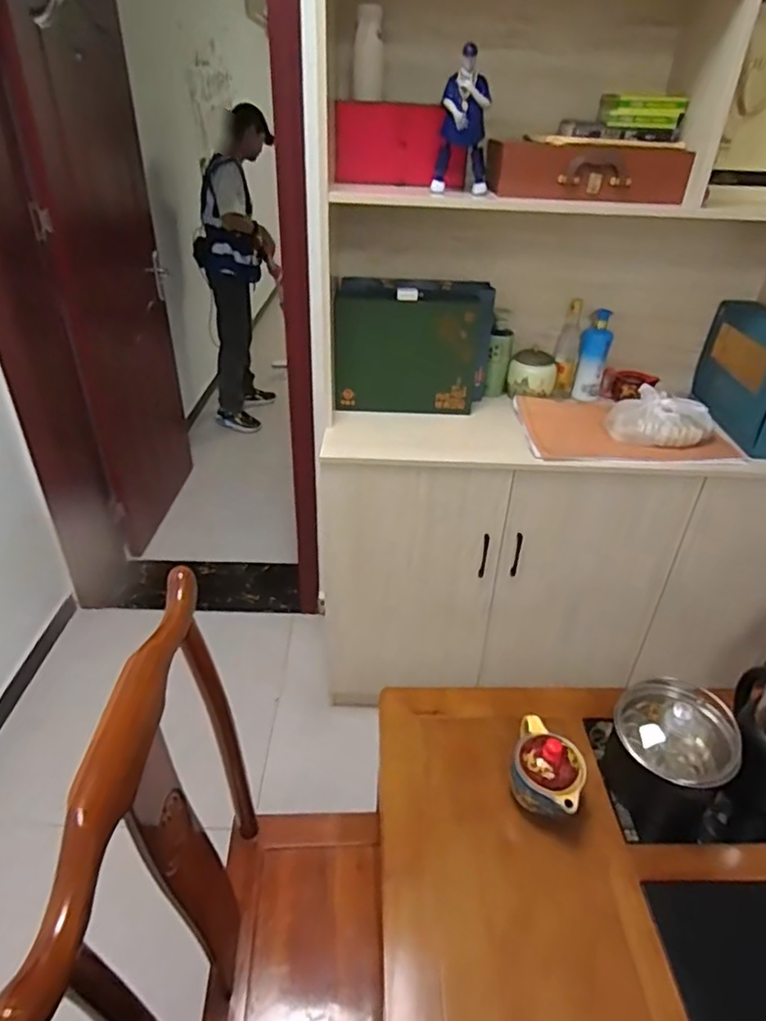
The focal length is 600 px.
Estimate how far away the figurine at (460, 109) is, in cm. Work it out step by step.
Endpoints: (477, 53), (471, 194)
Actual span ≈ 27.0 cm
Span in the image = √((477 - 471)² + (194 - 53)²) = 141 px
Depth = focal length × actual span / span in the image = 600 × 27.0 / 141 = 114.9 cm
